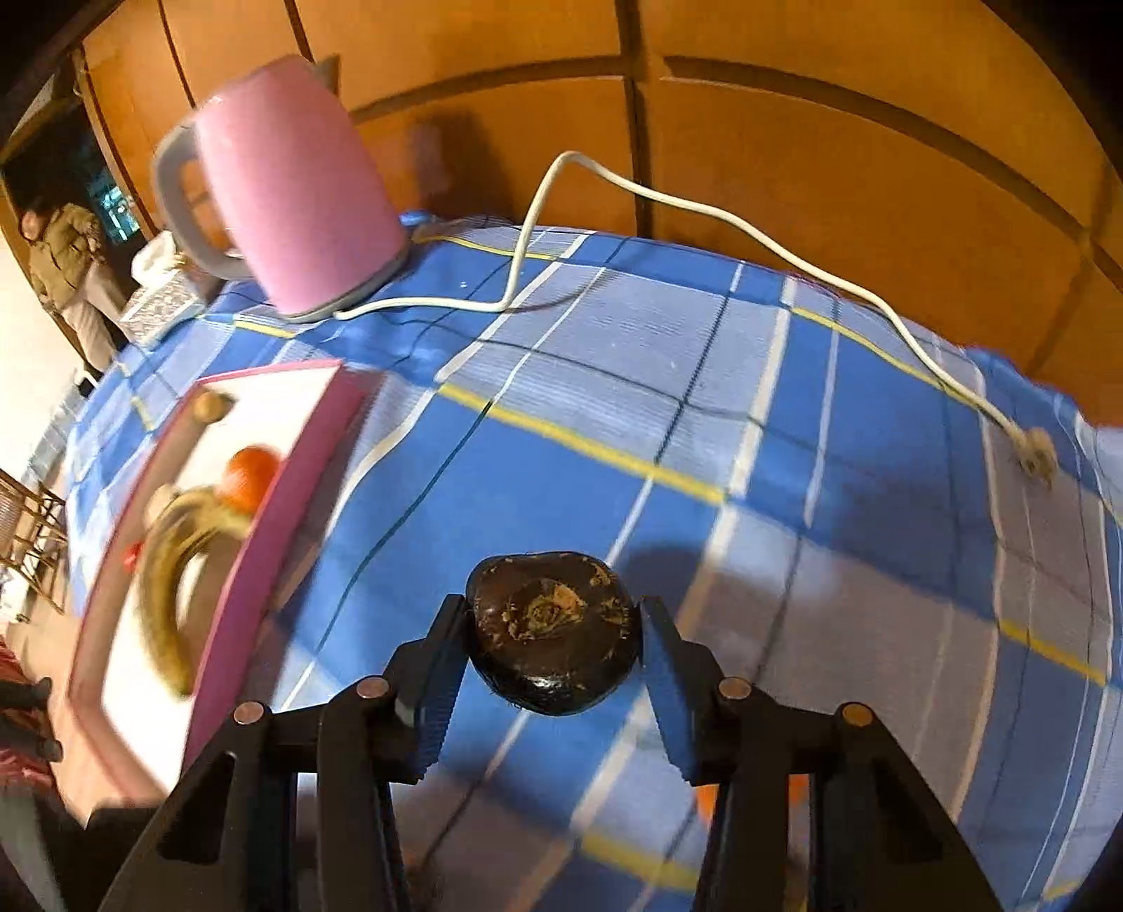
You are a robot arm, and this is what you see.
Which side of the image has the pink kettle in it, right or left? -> left
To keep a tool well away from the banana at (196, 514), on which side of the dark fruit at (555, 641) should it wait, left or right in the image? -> right
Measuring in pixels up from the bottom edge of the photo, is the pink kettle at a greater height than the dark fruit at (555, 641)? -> yes
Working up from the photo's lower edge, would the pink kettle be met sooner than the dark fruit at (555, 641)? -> no
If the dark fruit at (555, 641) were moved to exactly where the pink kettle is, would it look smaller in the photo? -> yes
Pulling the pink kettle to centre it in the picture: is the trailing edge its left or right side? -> left
